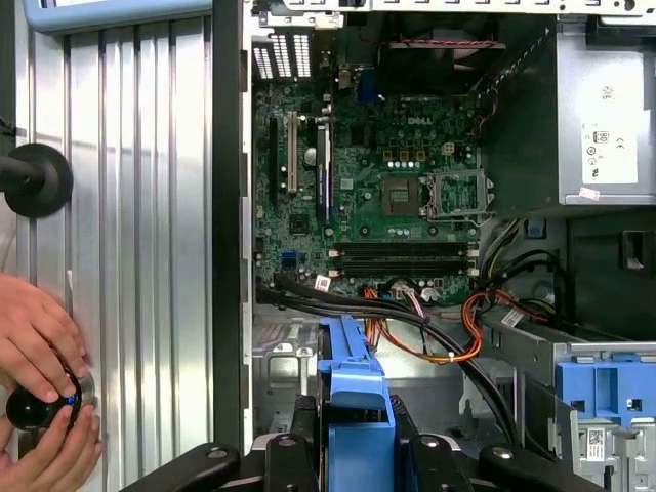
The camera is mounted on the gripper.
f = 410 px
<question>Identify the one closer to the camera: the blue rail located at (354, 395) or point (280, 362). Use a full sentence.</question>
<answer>Weighing the blue rail located at (354, 395) against point (280, 362) for camera distance, the nearer is the blue rail located at (354, 395).</answer>
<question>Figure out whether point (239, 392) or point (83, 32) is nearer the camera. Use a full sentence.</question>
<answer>Of point (83, 32) and point (239, 392), the lower depth value goes to point (239, 392).</answer>
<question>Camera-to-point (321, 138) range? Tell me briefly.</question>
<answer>From the lens, point (321, 138) is about 375 mm away.</answer>
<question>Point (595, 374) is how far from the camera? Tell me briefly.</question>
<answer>From the lens, point (595, 374) is about 291 mm away.</answer>
